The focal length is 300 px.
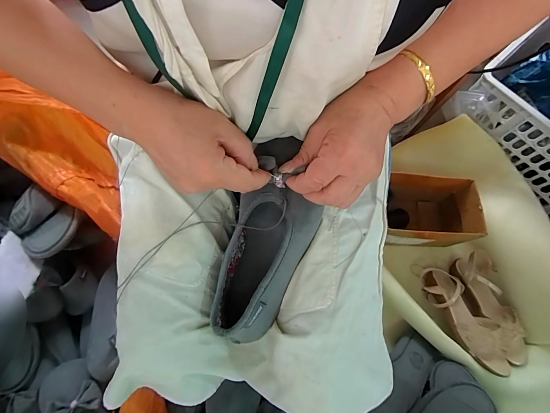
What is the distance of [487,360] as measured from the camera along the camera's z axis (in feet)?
2.098

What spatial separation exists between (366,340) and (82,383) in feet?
1.695

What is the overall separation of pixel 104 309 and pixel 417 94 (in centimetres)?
64.3

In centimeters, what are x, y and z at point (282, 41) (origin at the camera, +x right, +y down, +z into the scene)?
(0.4, -10.1, 18.0)

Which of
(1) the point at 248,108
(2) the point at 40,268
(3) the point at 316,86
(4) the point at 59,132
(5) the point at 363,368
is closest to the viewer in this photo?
(3) the point at 316,86

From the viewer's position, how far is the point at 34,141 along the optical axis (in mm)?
642

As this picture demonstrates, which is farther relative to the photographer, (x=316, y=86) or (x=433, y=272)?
(x=433, y=272)

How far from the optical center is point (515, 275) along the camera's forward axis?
2.299 ft

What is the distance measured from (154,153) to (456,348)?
2.315 feet

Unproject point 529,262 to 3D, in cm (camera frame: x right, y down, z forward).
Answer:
(58.9, 12.9, 68.3)

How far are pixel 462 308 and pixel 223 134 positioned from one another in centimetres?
70.9

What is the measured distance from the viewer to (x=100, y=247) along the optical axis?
665 millimetres

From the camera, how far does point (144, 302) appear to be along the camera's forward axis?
30.8 centimetres

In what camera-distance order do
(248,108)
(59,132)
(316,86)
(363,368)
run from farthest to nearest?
(59,132)
(363,368)
(248,108)
(316,86)

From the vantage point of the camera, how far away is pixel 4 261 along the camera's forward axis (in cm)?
50.9

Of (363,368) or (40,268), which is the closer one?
(363,368)

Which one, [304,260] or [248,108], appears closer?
[248,108]

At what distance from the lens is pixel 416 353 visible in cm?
65.4

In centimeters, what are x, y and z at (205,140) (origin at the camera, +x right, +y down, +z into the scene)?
(-5.6, -5.3, 24.0)

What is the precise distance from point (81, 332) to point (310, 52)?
27.87 inches

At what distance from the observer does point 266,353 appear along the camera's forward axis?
15.41 inches

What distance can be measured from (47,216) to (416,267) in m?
0.864

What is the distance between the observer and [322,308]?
0.312m
